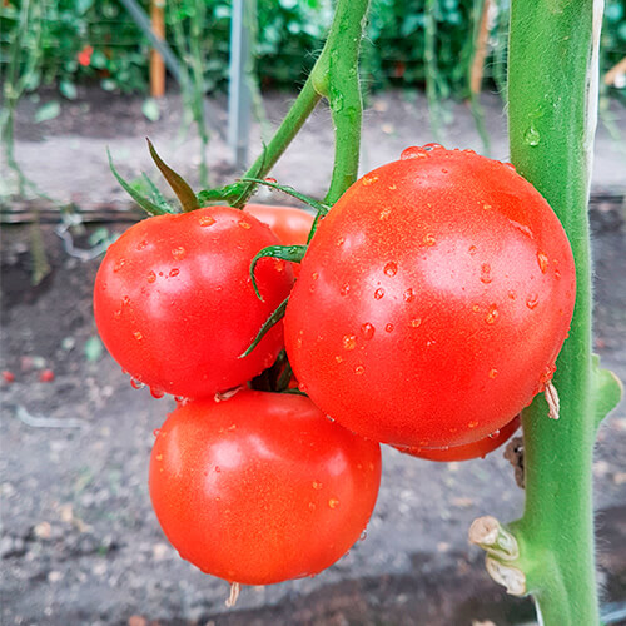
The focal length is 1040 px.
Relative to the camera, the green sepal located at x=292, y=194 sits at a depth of 11.9 inches.
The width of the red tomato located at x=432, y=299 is 3.1 inches.
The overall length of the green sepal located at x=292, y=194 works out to 1.1 inches.
